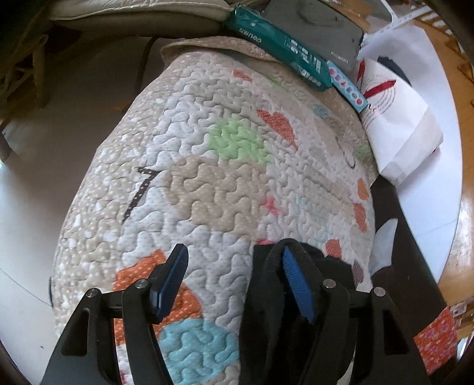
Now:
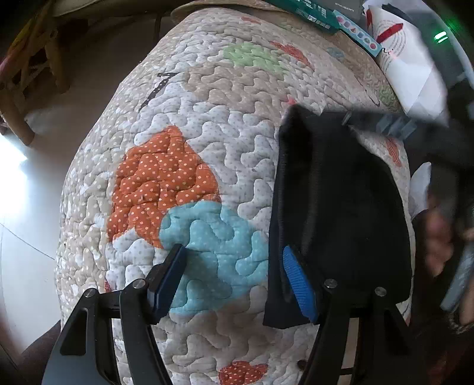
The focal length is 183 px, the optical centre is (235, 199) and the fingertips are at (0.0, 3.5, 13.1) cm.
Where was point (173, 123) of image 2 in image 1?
[158, 247]
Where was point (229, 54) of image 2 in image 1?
[214, 142]
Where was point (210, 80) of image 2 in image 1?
[193, 187]
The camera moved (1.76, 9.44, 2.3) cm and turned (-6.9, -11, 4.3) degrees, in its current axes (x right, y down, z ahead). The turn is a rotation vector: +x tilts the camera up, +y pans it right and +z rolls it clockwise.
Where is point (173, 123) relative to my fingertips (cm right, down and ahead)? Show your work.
In image 1: (158, 247)
Lens distortion: too large to triangulate
Depth by eye ≈ 14.2 cm
Right of the camera ≈ -5.4 cm
Down from the camera ≈ -6.6 cm
Offset = (right, down, depth) − fingertips = (-5.4, -6.6, 14.2) − (0.0, 3.5, 13.1) = (-5.4, -10.1, 1.1) cm
Is that point where the fingertips would close? no
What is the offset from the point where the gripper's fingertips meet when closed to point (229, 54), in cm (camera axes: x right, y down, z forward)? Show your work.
In image 1: (214, 142)
Lens distortion: too large to triangulate
Depth by eye ≈ 18.5 cm
Right of the camera ≈ -0.8 cm
Down from the camera ≈ -19.0 cm
Offset = (right, down, depth) − fingertips = (-0.8, -19.0, 18.5) − (0.0, 3.5, 13.1) = (-0.8, -22.5, 5.4) cm
Is that point where the fingertips would close? no
